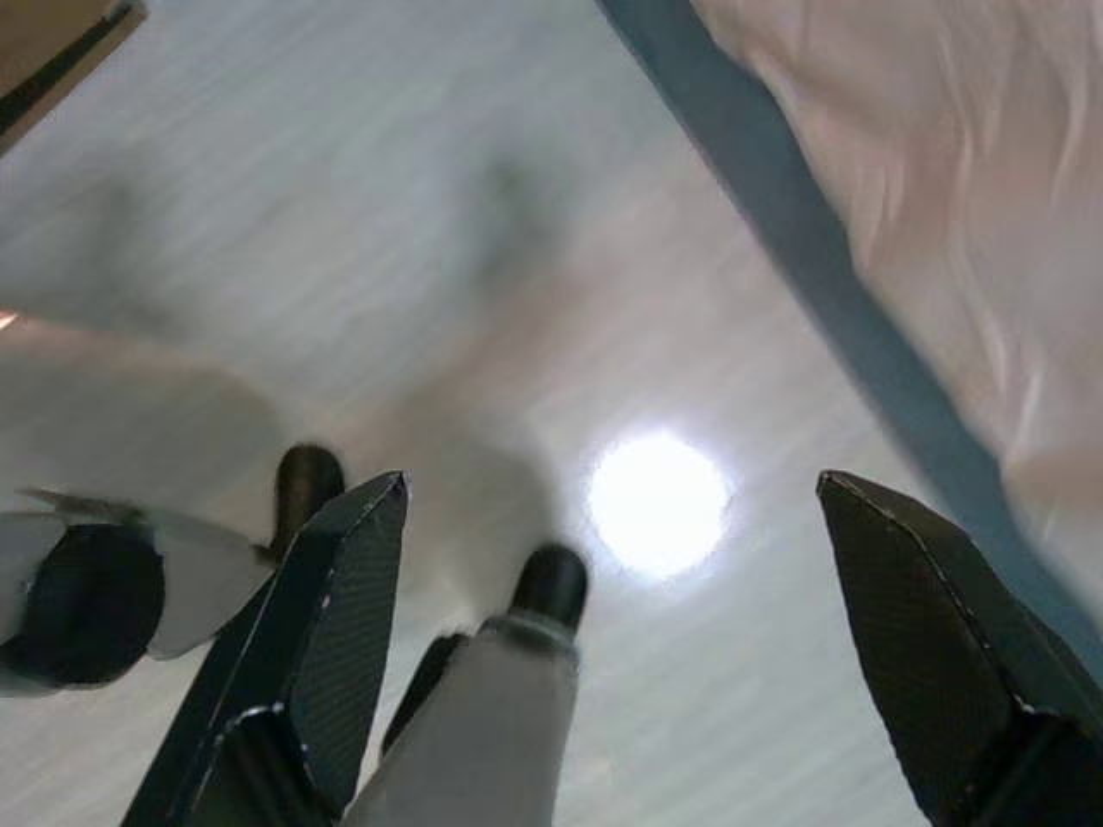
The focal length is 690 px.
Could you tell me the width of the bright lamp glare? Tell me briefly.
Something like 138 mm.
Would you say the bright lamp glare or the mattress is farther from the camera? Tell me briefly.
That's the bright lamp glare.
